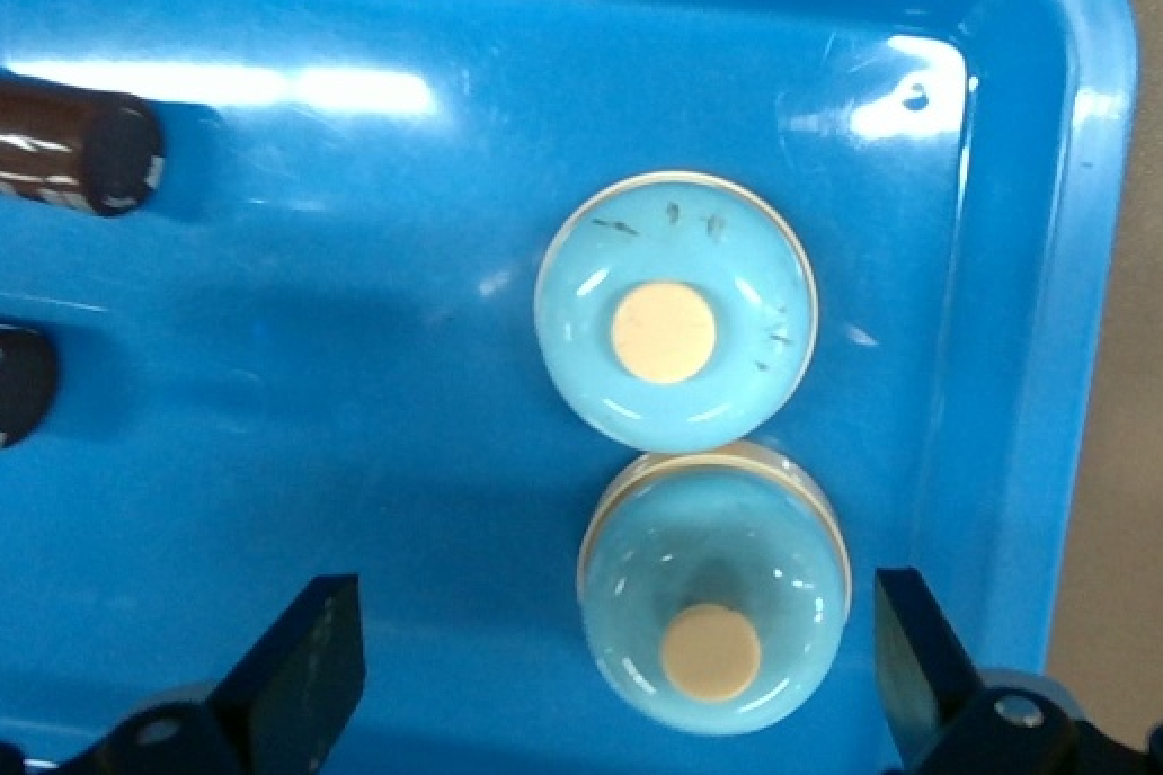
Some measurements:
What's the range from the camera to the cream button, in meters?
0.176 m
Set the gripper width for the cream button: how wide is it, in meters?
0.020 m
